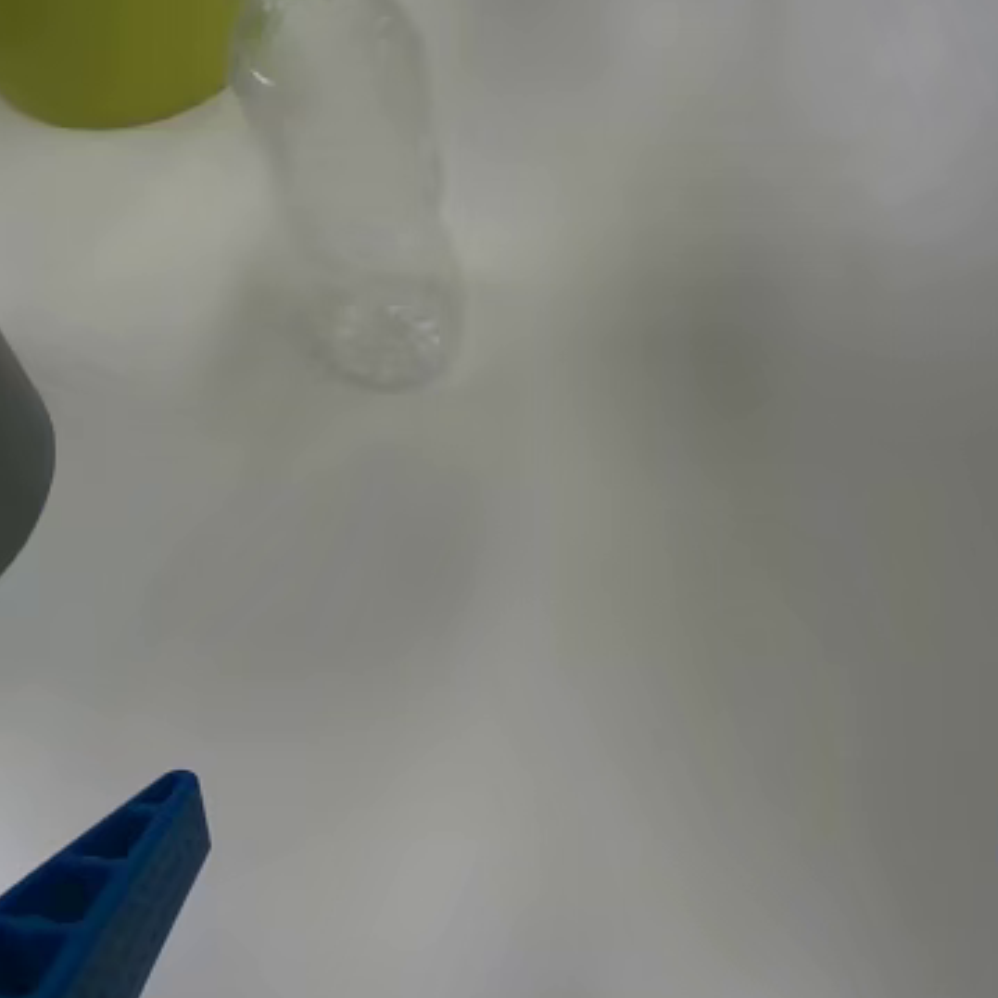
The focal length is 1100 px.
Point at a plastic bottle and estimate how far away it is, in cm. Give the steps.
Location: (357, 151)
Edges: (264, 155), (433, 119)
Apparent size = sqrt((433 - 264)^2 + (155 - 119)^2) = 173 px
Actual size: about 6.0 cm
Distance from the camera = focal length * actual size / apparent size = 1100 * 6.0 / 173 = 38.2 cm
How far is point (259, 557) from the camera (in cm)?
44.3
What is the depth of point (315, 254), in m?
0.416
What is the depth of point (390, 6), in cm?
35.2
